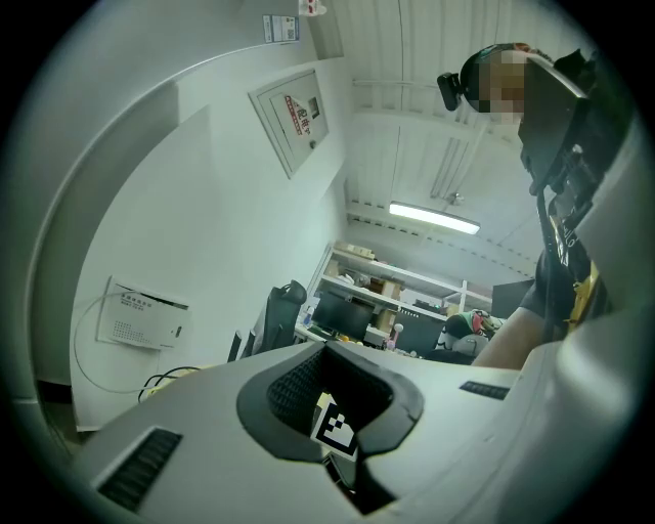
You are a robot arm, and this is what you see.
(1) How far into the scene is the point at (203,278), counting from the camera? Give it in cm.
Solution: 52.4 cm
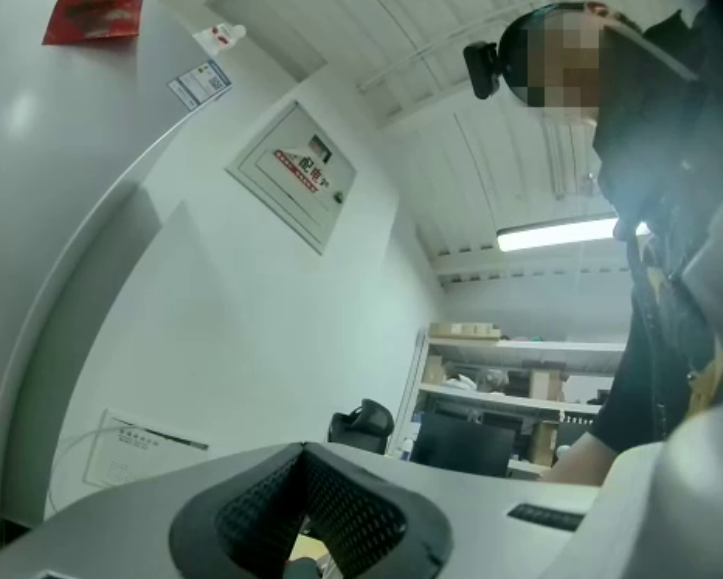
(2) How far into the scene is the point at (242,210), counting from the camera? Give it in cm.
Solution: 68.2 cm
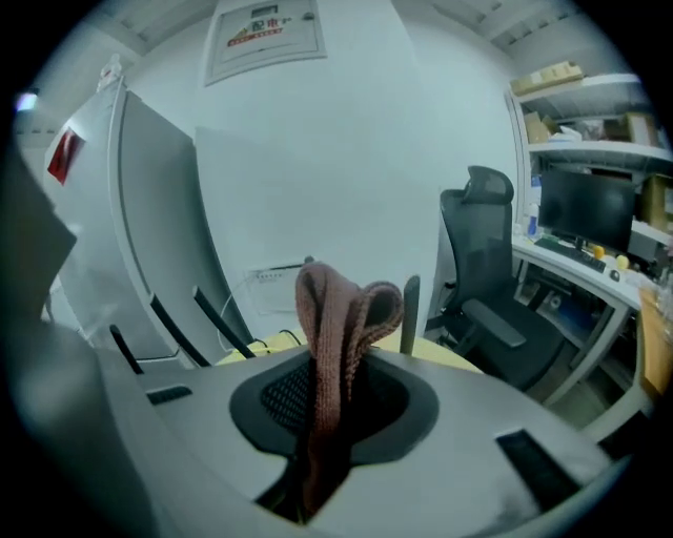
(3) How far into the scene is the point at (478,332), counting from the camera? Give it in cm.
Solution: 39.2 cm
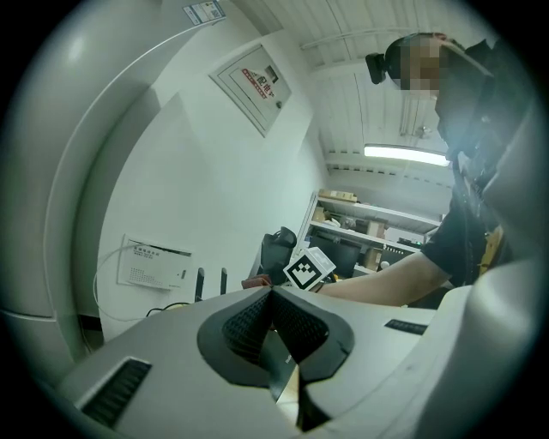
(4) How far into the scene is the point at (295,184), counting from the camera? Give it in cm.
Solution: 160.7 cm
